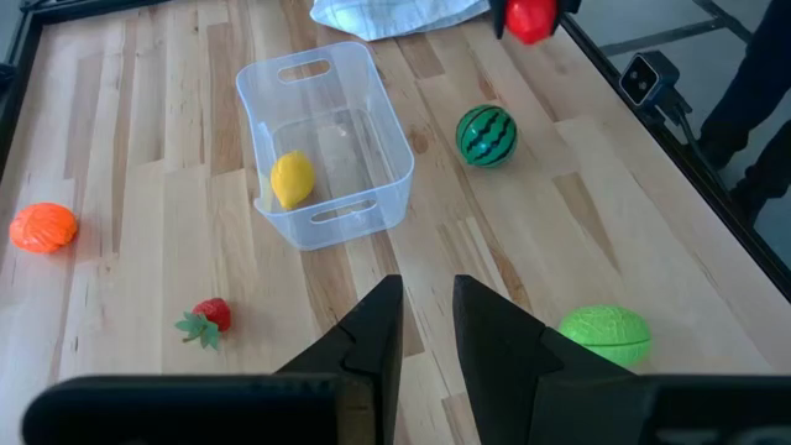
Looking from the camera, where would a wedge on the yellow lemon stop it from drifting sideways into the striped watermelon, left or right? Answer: right
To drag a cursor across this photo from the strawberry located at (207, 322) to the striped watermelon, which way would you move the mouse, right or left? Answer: right
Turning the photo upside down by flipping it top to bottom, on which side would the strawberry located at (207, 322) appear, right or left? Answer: left
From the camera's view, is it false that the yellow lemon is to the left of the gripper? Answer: no
